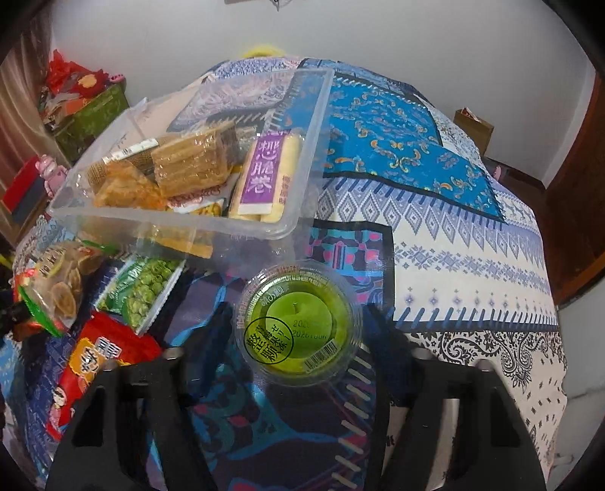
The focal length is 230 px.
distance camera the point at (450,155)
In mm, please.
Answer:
Roughly 204 mm
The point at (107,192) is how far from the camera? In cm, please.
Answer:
Roughly 12 cm
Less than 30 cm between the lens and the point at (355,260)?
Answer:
Yes
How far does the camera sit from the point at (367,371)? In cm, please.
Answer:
Roughly 11 cm
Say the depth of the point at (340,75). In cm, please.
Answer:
Roughly 30 cm
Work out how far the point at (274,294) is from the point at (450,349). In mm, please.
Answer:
Roughly 109 mm
